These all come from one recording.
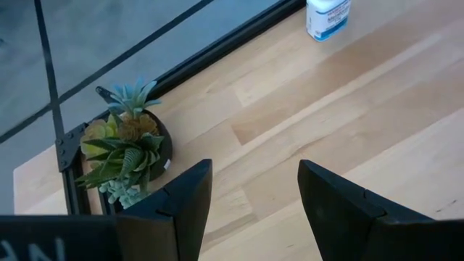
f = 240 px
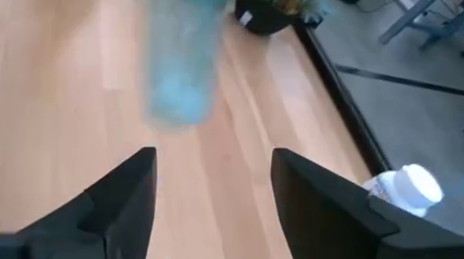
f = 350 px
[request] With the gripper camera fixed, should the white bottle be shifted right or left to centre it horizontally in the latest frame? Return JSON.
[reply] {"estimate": "left"}
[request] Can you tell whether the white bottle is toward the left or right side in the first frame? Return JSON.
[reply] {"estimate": "right"}
